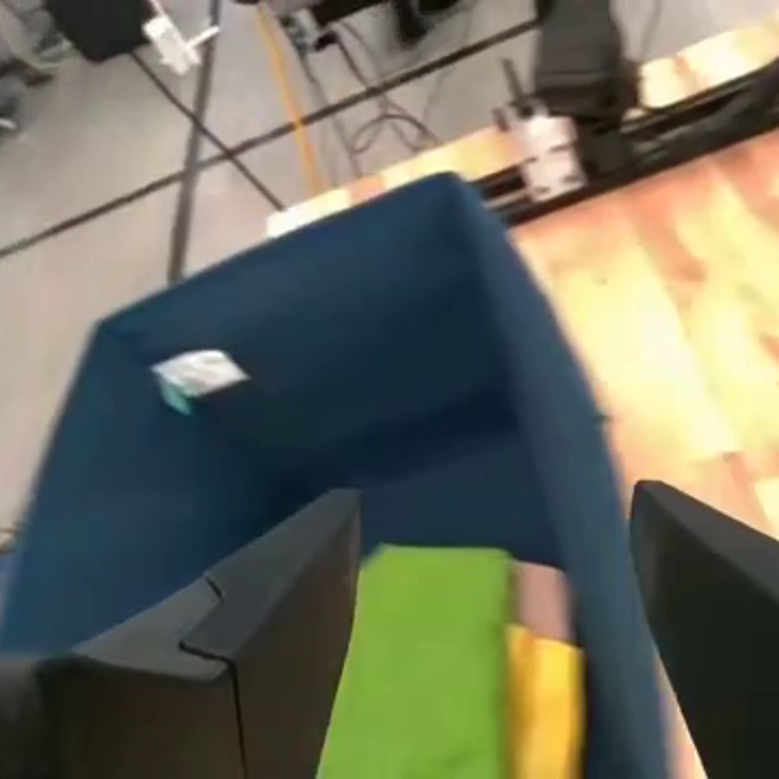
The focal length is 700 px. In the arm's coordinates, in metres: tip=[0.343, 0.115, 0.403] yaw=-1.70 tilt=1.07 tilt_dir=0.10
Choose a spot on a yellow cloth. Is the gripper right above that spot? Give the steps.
Yellow cloth: pixel (544, 658)
Going straight down, the gripper lands: below the picture
Offset right in the picture ≈ -0.086 m
Offset up in the picture ≈ 0.099 m
Picture right, in the arm's axes = (cos(yaw), sin(yaw)) = (cos(-1.70), sin(-1.70)) = (-0.129, -0.992)
Picture up, in the arm's axes = (-sin(yaw), cos(yaw)) = (0.992, -0.129)
Move = offset right * picture right + offset up * picture up = -0.086 * (-0.129, -0.992) + 0.099 * (0.992, -0.129) = (0.109, 0.073) m
Goal = tip + move = (0.343, 0.115) + (0.109, 0.073) = (0.452, 0.188) m
Distance to move = sqrt(0.109^2 + 0.073^2) = 0.131 m
Lined up (within 0.02 m)? 0.131 >= 0.02, so no
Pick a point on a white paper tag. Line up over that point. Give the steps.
White paper tag: pixel (197, 371)
Going straight down, the gripper lands: below the picture
Offset right in the picture ≈ -0.285 m
Offset up in the picture ≈ 0.283 m
Picture right, in the arm's axes = (cos(yaw), sin(yaw)) = (cos(-1.70), sin(-1.70)) = (-0.129, -0.992)
Picture up, in the arm's axes = (-sin(yaw), cos(yaw)) = (0.992, -0.129)
Move = offset right * picture right + offset up * picture up = -0.285 * (-0.129, -0.992) + 0.283 * (0.992, -0.129) = (0.318, 0.246) m
Goal = tip + move = (0.343, 0.115) + (0.318, 0.246) = (0.661, 0.361) m
Distance to move = sqrt(0.318^2 + 0.246^2) = 0.402 m
Lined up to begin with (within 0.02 m)? 0.402 >= 0.02, so no
